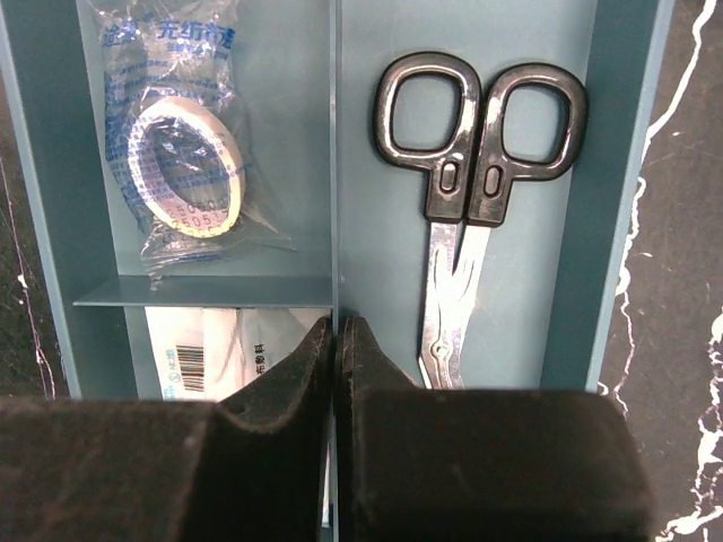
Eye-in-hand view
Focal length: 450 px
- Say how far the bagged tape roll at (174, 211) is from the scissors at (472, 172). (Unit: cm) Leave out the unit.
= 8.8
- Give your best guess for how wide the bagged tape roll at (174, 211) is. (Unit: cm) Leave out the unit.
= 3.6
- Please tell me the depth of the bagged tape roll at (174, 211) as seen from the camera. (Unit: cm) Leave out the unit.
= 12.4
